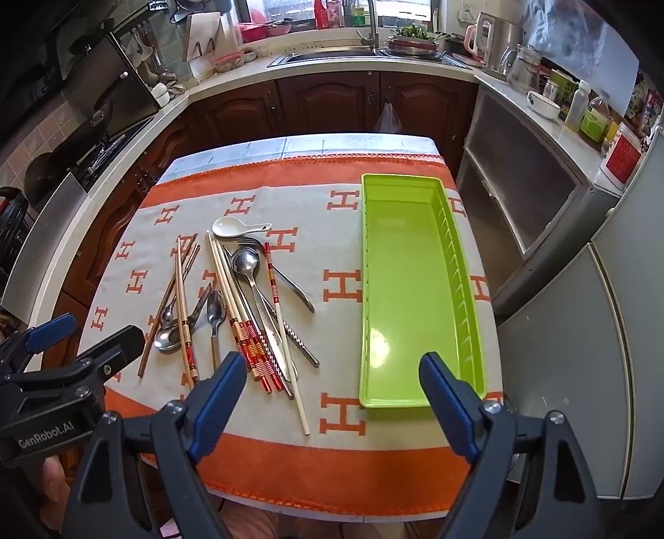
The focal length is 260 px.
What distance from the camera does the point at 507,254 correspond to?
2.209ft

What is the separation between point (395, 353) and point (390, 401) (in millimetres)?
53

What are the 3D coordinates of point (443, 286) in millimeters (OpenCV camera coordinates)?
(134, 1, 289)

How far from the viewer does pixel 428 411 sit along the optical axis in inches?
8.83

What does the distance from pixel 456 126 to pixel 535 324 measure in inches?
31.75

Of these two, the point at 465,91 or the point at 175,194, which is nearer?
the point at 175,194

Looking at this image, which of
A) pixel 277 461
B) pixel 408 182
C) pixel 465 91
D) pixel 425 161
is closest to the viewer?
pixel 277 461

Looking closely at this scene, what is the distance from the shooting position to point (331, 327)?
11.01 inches

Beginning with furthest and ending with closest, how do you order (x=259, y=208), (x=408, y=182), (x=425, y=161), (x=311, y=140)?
1. (x=311, y=140)
2. (x=425, y=161)
3. (x=259, y=208)
4. (x=408, y=182)

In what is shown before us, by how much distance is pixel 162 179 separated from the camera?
495 mm

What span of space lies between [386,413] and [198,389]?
200 millimetres

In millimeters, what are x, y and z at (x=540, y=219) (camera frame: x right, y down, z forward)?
(536, -169, 474)

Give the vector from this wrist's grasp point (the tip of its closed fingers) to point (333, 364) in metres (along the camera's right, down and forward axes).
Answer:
(0.000, 0.047, 0.130)

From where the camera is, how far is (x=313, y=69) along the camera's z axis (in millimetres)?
626

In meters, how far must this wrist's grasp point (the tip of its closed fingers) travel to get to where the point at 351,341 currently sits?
0.144

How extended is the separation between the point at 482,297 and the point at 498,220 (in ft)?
1.978

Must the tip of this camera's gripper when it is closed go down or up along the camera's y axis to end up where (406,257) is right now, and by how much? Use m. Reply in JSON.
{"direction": "up", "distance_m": 0.073}

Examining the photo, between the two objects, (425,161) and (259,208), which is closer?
(259,208)

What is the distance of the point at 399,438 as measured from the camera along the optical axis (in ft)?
0.701

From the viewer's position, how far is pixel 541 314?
501mm

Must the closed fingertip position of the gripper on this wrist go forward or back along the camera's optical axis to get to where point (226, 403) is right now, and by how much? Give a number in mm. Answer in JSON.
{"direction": "back", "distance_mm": 39}

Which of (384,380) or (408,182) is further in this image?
(408,182)

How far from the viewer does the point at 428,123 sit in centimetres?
80.3

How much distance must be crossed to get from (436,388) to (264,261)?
283 millimetres

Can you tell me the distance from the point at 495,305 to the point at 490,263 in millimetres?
154

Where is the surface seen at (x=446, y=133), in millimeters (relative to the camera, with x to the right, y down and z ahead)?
(472, -629, 836)

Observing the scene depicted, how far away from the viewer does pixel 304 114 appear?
79.8 centimetres
